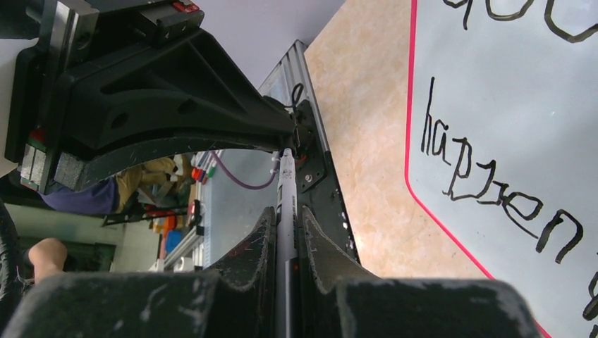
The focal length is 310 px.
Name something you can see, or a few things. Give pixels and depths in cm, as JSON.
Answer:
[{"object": "white marker", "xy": [285, 191], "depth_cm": 15.0}]

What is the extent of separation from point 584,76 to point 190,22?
0.191 m

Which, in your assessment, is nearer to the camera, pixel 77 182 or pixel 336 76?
pixel 77 182

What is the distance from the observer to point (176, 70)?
149mm

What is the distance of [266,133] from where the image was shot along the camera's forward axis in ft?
0.589

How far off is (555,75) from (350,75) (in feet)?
1.380

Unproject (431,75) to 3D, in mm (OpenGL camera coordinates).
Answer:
(106, 76, -242)

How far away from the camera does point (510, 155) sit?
0.198 meters

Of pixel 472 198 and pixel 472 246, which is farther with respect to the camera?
pixel 472 246

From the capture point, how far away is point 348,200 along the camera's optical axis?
47.3 cm

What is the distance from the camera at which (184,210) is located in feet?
11.719

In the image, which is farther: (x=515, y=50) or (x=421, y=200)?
(x=421, y=200)

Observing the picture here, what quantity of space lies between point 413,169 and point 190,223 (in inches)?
30.67

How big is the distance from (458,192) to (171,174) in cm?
344.5

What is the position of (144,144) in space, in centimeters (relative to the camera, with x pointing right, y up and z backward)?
(-6.7, 1.2, -13.2)

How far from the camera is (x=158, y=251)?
13.668 ft

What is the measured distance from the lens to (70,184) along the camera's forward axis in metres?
0.117

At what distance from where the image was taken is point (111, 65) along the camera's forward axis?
0.107 meters
